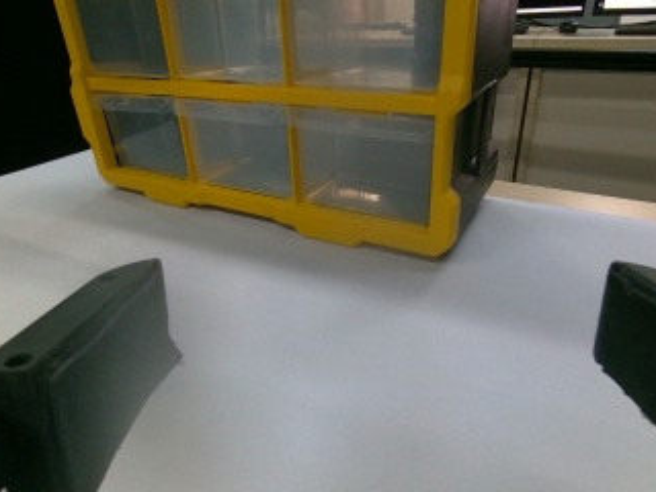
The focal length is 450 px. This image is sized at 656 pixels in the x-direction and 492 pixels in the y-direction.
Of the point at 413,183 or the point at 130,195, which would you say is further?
the point at 130,195

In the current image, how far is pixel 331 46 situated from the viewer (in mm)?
307

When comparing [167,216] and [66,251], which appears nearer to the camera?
[66,251]

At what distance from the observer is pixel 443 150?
0.962 feet

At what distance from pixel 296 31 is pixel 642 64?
1302mm

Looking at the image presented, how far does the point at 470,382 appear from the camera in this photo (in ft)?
0.754

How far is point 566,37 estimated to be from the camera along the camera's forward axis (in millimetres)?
1266

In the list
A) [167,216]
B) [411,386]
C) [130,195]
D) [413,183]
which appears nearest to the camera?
[411,386]

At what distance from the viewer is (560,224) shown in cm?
38.2

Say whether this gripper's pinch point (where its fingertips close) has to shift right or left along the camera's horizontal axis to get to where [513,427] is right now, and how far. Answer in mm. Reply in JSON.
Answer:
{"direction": "right", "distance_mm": 74}

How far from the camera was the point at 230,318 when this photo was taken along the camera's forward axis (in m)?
0.288

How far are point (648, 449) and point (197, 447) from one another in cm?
19.9

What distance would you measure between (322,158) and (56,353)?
0.307 meters

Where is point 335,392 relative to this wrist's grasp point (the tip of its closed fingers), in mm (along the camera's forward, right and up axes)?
(116, -8, -69)

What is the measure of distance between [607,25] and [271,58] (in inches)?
60.88

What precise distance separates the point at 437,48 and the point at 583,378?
20.8 cm

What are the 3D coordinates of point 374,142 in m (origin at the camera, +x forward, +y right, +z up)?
(0.325, 0.034, 0.076)

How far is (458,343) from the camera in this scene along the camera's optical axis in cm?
25.6

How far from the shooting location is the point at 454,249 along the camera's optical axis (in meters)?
0.351

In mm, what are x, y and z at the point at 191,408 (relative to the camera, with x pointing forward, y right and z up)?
(224, -68, -81)

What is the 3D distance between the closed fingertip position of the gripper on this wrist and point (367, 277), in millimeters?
211

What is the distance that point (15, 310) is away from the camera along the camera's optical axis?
1.001 feet

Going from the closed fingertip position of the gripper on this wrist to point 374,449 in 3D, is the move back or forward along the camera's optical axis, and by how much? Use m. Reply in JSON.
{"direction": "forward", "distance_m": 0.086}

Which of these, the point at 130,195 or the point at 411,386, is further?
the point at 130,195

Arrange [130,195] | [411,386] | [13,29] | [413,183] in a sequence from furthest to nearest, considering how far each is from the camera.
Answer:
[13,29], [130,195], [413,183], [411,386]

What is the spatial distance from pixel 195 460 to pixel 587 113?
147.8 centimetres

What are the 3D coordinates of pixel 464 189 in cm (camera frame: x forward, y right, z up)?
(32.6, 10.1, 4.2)
